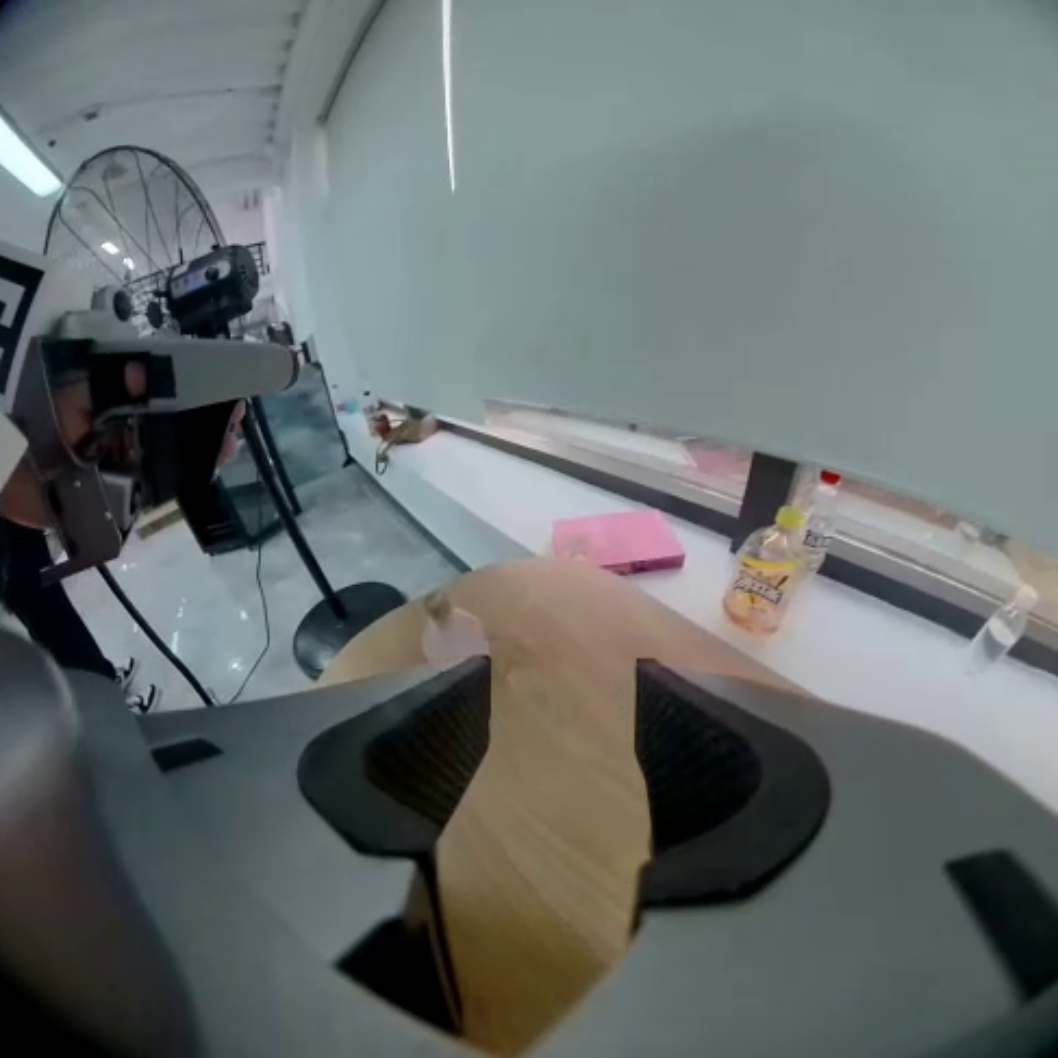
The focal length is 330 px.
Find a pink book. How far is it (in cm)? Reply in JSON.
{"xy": [618, 542], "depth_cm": 66.2}
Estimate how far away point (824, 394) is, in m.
0.373
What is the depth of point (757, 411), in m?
0.452
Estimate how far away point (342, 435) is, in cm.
219.8
